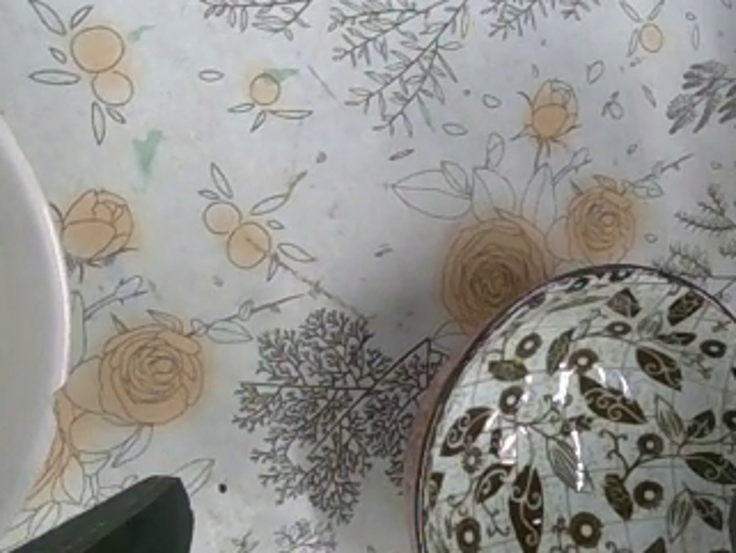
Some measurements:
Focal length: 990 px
How far off is the spot at 152,53 from the spot at 654,301, in centimetres? Answer in JSON.
Answer:
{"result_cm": 14.6}
Distance from camera to the spot at 372,418: does it exceed 20 centimeters? Answer in JSON.
Answer:
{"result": true}
The spot at 152,53 — depth, in centimetres? Answer in JSON.
Answer:
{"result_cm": 26.4}
What's the depth of the spot at 124,283 in this frame, in centimetres? Answer in JSON.
Answer:
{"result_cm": 26.1}
Give me the range from the camera to the spot at 725,242. (Unit: centimetres) Answer in JSON.
Answer:
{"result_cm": 33.2}
What's the z-distance of the spot at 218,187 from the camera, in centimetres? Answer in JSON.
Answer:
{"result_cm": 27.0}
Looking at this photo, what's the depth of the spot at 654,301, in centimetres? Answer in JSON.
Answer:
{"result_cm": 26.2}
Distance of the spot at 218,187 relative to the spot at 124,283, in centimetres? Answer in JSON.
Answer:
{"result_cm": 3.5}
